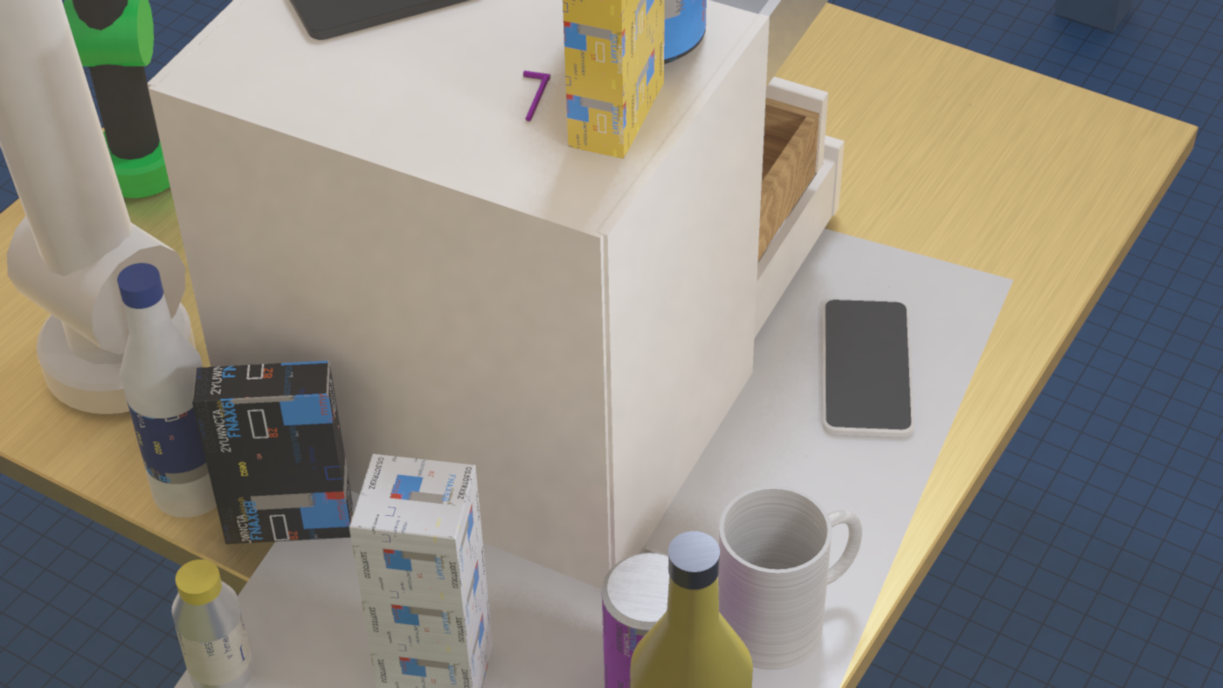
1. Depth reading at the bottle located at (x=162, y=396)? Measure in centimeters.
The depth is 152 cm.
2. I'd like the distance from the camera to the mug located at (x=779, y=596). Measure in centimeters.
I'd estimate 145 cm.
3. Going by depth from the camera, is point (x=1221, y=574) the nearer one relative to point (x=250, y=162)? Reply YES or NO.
NO
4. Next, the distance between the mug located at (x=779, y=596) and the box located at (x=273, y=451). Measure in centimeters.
39 cm or so.
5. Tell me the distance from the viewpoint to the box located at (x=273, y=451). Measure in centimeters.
About 152 cm.
